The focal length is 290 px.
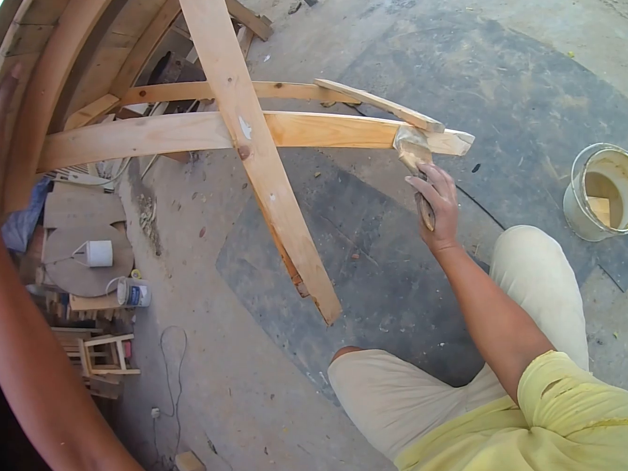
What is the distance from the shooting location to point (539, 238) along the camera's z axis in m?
0.391

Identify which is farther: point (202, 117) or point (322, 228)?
point (322, 228)

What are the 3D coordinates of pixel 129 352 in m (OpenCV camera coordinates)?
(-1.581, 0.961, 1.950)

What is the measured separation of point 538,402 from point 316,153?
37.80 inches

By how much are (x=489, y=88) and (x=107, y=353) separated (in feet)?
10.817

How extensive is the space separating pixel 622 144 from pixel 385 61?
2.755ft

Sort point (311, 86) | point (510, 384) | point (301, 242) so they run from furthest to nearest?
point (311, 86) > point (301, 242) > point (510, 384)

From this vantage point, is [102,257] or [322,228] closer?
[322,228]

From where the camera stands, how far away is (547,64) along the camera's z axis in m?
0.566

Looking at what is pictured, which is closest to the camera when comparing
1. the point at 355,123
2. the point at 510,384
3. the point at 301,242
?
the point at 510,384

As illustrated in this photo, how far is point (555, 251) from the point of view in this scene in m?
0.371

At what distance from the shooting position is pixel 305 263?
522 millimetres

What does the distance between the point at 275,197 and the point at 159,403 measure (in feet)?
6.864

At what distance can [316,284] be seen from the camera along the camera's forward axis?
1.849 ft

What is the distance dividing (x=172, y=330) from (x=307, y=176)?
112.0 centimetres

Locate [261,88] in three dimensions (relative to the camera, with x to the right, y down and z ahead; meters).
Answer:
(-0.169, -0.439, 0.792)

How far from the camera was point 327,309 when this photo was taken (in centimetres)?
62.1

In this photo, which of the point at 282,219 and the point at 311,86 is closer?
the point at 282,219

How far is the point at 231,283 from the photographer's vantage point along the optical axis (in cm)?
116.0

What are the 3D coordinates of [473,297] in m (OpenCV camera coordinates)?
(0.227, 0.091, 0.368)

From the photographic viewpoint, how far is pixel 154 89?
66.5cm

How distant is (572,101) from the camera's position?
51.9 cm

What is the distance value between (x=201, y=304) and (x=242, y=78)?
1195mm
